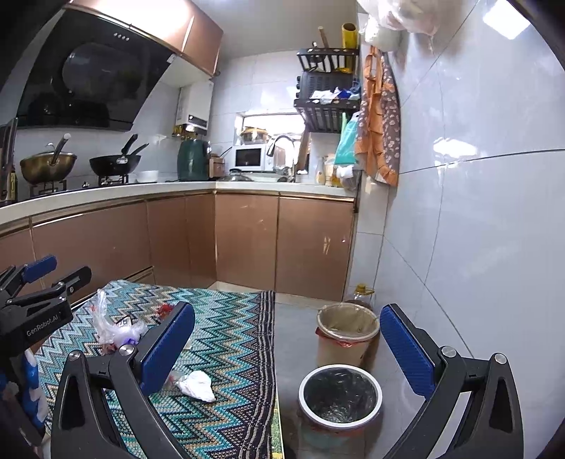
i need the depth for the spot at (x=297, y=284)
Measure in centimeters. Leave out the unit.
141.2

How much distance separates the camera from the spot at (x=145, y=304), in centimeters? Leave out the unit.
52.2

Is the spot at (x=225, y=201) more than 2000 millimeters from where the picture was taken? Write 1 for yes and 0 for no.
0

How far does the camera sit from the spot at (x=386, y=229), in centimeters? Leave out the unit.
97.7

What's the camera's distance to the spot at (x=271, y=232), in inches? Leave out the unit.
53.7

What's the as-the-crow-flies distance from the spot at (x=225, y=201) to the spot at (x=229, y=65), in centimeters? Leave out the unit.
160.7

